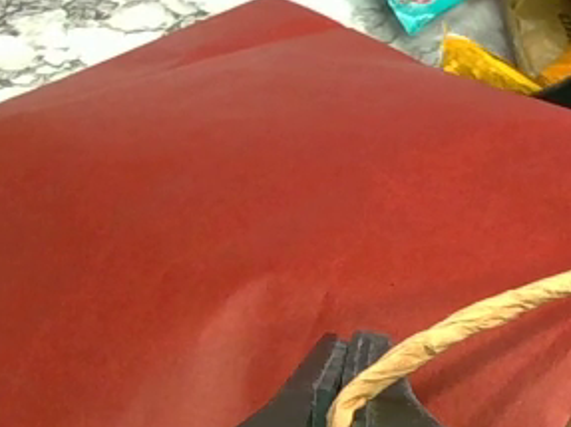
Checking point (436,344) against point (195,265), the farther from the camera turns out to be point (195,265).
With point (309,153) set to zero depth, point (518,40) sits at 37 centimeters.
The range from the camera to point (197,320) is 18 centimeters.
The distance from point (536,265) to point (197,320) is 8 centimeters.
